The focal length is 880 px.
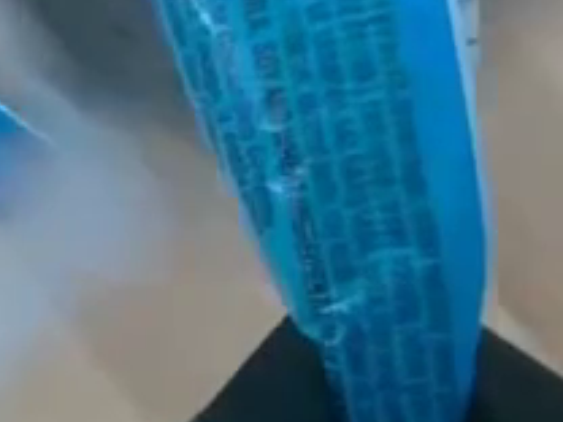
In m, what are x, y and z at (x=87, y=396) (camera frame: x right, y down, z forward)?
(-0.054, 0.051, 0.241)

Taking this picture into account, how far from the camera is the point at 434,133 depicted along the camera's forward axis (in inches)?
3.08

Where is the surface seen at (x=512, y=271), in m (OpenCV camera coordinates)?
(0.058, 0.015, 0.221)

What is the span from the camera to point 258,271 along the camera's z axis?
23.5cm

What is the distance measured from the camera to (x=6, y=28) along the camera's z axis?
261mm

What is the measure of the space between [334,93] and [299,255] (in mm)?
15

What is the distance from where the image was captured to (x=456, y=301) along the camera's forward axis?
8.0cm

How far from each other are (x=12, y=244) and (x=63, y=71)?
0.05 m

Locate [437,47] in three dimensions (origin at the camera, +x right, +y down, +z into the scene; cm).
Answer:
(1.4, -1.5, 7.7)

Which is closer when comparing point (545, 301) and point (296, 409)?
point (296, 409)

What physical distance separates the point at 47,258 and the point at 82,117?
4.2 centimetres

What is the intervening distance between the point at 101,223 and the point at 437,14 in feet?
0.60

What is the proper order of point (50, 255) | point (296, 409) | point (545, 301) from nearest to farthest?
point (296, 409)
point (545, 301)
point (50, 255)

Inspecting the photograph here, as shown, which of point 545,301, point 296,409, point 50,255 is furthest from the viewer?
point 50,255

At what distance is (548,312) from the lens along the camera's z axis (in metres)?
0.22

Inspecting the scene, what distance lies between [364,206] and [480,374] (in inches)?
0.78

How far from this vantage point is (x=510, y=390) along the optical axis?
0.260 ft

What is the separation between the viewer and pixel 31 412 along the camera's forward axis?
0.24m

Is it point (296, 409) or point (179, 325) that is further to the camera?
point (179, 325)

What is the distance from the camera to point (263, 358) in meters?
0.09

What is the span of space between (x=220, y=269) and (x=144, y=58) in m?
0.07

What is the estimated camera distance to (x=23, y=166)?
0.25 metres

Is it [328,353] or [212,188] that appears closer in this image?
[328,353]
